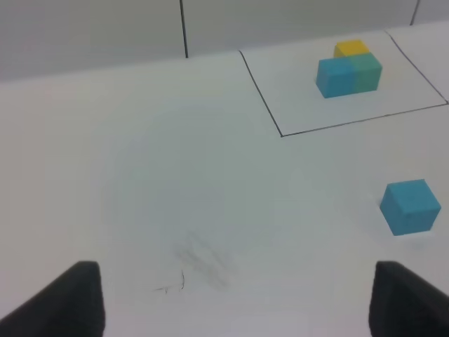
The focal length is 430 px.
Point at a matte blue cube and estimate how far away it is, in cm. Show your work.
Pixel: (410, 207)
Edges: (406, 181), (414, 231)
Apparent size = sqrt((414 - 406)^2 + (231 - 181)^2) = 51 px
Real size: about 5.1 cm
Depth = focal length * real size / apparent size = 430 * 5.1 / 51 = 43.0 cm
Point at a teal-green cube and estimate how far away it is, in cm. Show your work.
Pixel: (368, 68)
Edges: (363, 54), (370, 90)
Apparent size = sqrt((370 - 363)^2 + (90 - 54)^2) = 37 px
Real size: about 5.3 cm
Depth = focal length * real size / apparent size = 430 * 5.3 / 37 = 61.6 cm
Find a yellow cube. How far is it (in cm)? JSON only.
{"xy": [354, 47], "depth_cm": 64.2}
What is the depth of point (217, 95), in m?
0.642
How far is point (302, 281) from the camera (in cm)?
40.1
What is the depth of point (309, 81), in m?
0.656
